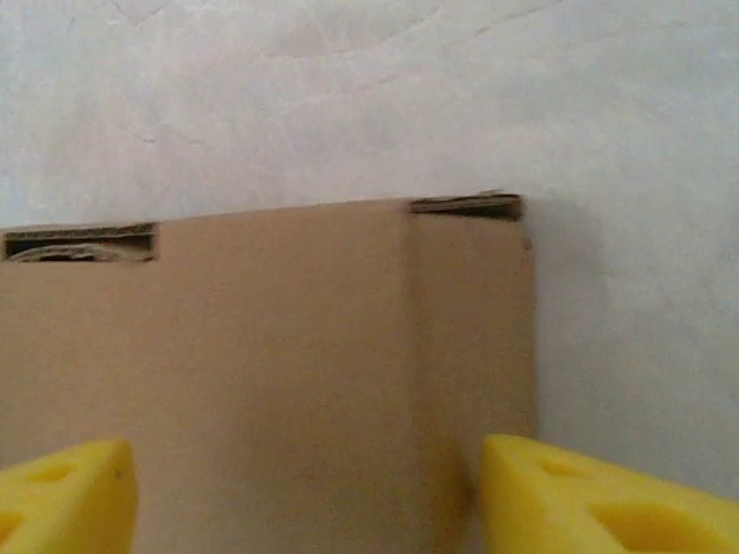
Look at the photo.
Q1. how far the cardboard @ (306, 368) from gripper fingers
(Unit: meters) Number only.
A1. 0.015

